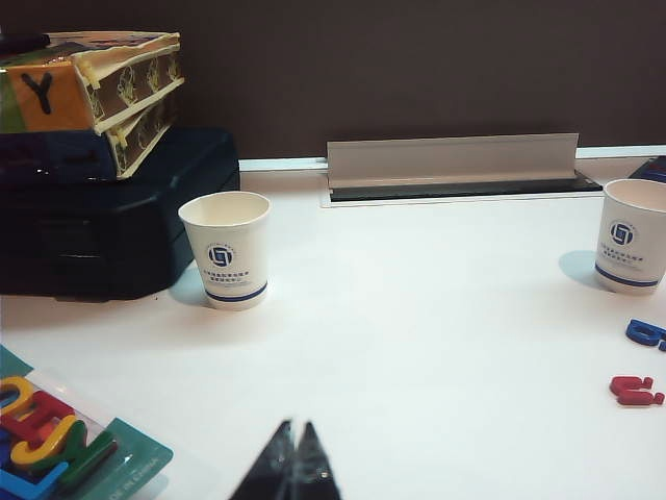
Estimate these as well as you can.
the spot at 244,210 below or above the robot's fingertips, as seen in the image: above
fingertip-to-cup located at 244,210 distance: 34.0 cm
